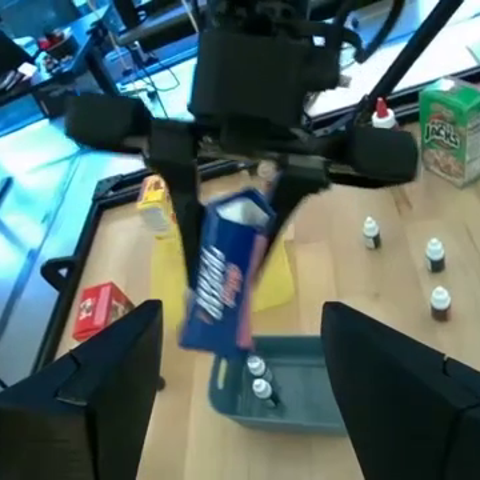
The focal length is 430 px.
Depth-wise, along the approach, the small red carton at (104, 302) lies in front of the fingers by 365mm.
The gap from the gripper tips to the blue-purple carton at (240, 214) is around 104mm.
The TCP must translate sideways to align with the small red carton at (104, 302), by 127mm to the left.
